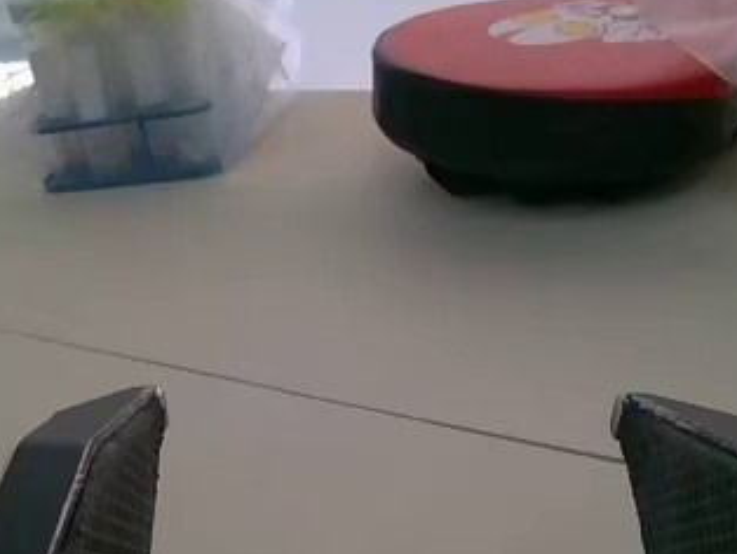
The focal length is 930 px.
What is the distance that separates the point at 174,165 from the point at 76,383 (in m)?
0.25

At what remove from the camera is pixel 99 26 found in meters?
0.58

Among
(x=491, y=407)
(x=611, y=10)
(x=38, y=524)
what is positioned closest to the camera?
(x=38, y=524)

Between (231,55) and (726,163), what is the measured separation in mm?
302

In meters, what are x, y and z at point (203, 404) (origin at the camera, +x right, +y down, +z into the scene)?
(-0.065, 0.050, 0.359)

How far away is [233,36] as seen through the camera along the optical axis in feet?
1.98

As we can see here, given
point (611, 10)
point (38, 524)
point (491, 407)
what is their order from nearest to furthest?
point (38, 524)
point (491, 407)
point (611, 10)

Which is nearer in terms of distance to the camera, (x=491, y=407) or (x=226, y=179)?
(x=491, y=407)

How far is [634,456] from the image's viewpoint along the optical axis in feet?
0.33

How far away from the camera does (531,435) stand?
0.31 meters

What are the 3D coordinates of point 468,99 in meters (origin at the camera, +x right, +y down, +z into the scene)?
(0.046, -0.083, 0.457)

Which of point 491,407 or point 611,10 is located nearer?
point 491,407

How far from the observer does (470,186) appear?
0.51 meters

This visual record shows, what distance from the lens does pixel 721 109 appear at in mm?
451

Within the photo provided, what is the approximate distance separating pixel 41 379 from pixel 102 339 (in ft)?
0.12

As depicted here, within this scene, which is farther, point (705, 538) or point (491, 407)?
point (491, 407)

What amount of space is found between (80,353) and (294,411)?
12.5 centimetres

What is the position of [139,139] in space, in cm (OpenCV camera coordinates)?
(-14.7, -8.7, 59.4)

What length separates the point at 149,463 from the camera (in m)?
0.09

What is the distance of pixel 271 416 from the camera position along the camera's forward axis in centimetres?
34.3

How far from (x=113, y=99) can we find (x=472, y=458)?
384 mm

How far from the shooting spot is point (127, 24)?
579 mm

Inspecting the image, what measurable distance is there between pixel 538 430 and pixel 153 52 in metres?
0.39
